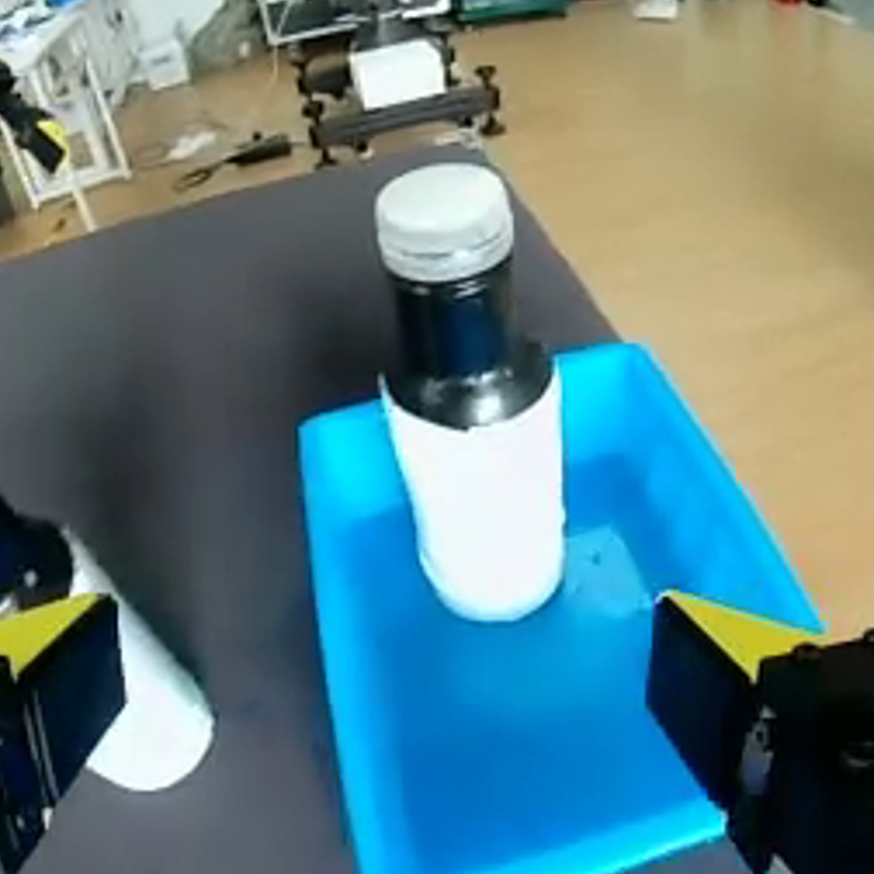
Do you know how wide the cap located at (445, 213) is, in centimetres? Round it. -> 4 centimetres, roughly.
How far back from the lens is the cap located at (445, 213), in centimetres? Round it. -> The camera is 21 centimetres from the cap located at (445, 213).
